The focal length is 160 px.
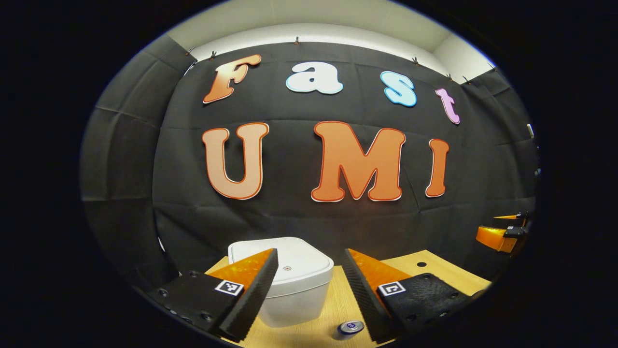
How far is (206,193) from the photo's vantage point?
55.2 cm

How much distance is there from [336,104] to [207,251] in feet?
3.302

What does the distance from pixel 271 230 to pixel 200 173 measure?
408mm

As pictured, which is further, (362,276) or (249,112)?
(249,112)

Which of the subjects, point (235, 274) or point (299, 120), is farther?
point (299, 120)

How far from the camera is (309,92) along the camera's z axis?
0.522 meters

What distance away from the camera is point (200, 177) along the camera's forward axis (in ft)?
1.773

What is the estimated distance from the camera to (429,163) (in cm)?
53.9

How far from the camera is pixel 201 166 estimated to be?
537mm

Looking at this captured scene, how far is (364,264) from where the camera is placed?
0.102 metres

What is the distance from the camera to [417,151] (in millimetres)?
531

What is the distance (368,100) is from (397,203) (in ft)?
1.610

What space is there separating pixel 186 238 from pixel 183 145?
514 mm

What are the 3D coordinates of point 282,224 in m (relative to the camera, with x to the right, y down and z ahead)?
(-0.103, 0.198, 0.570)

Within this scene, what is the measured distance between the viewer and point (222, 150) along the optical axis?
525 mm

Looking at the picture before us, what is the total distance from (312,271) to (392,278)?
0.776 ft

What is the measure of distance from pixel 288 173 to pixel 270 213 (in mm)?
189

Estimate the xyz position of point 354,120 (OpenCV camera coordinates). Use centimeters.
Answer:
(17.5, -25.3, 53.7)

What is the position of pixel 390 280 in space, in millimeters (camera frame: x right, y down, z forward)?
(55, 77, 72)

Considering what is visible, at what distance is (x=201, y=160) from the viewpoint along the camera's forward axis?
0.534 m

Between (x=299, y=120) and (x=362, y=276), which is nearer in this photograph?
(x=362, y=276)
